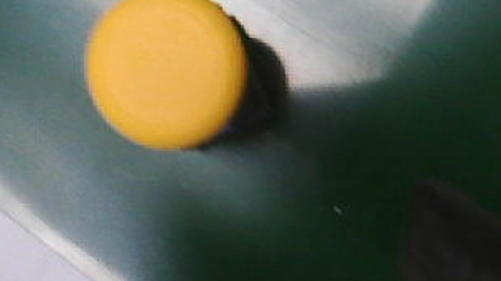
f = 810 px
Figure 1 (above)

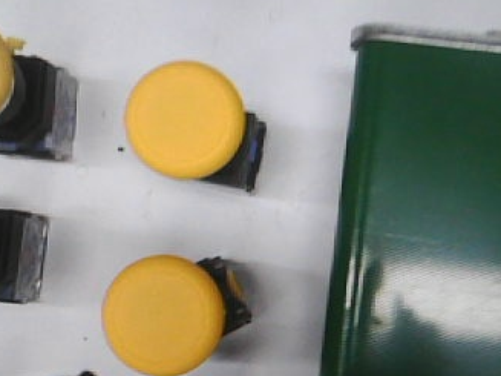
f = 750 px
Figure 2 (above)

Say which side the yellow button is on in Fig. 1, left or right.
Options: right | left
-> left
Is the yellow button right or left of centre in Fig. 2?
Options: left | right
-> left
